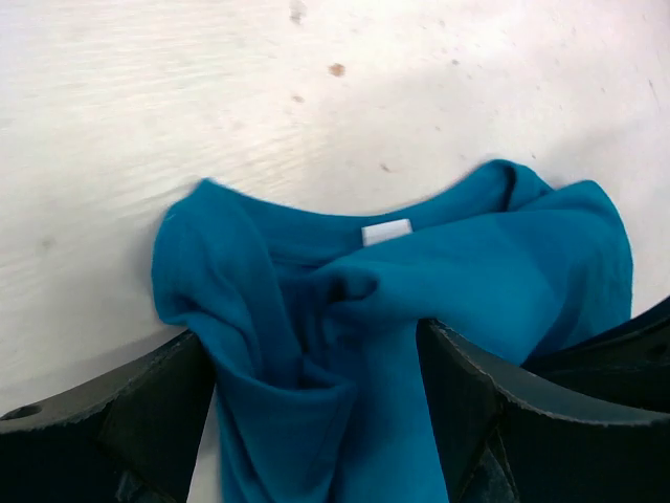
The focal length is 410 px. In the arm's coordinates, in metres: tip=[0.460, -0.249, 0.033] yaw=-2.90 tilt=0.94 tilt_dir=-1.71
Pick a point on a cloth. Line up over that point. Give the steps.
Cloth: pixel (304, 314)
Going straight down, the gripper lands at: (312, 319)
Gap right in the image ≈ -0.003 m
Gap up in the image ≈ 0.002 m
Image right, in the arm's axes = (cos(yaw), sin(yaw)) = (cos(-2.90), sin(-2.90)) = (-0.971, -0.239)
Image up, in the arm's axes = (-sin(yaw), cos(yaw)) = (0.239, -0.971)
Move = gap right · image right + gap up · image up = -0.003 · (-0.971, -0.239) + 0.002 · (0.239, -0.971) = (0.003, -0.001) m
Goal = tip + move = (0.460, -0.249) + (0.003, -0.001) = (0.463, -0.250) m
Distance to move = √(0.003² + (-0.001)²) = 0.003 m
Lined up before moving (within 0.02 m)? 0.003 < 0.02, so yes
